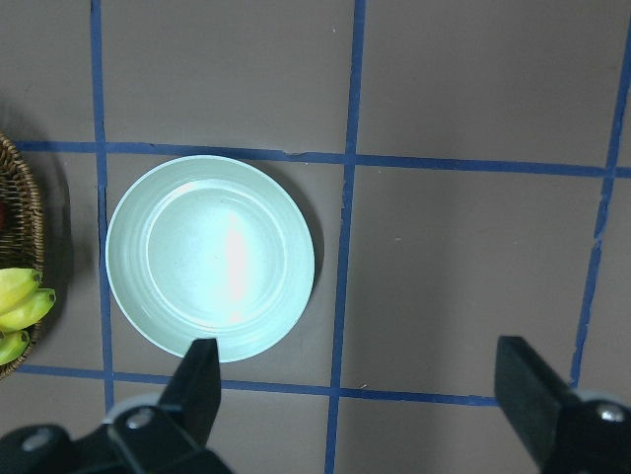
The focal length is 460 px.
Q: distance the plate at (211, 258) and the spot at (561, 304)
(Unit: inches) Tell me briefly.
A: The plate at (211, 258) and the spot at (561, 304) are 13 inches apart.
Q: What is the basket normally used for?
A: Holding or carrying items.
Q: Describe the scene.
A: A pale green-blue plate sits empty on a grey surface marked with a grid of blue lines. At the left edge, part of a brown woven basket is visible with yellow-green bananas in it. Black gripper fingers reach in from the bottom of the view.
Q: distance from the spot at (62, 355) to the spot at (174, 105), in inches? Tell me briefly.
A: Taking depth into account, the spot at (62, 355) and the spot at (174, 105) are 11 inches apart.
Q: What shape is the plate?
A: The plate is round.
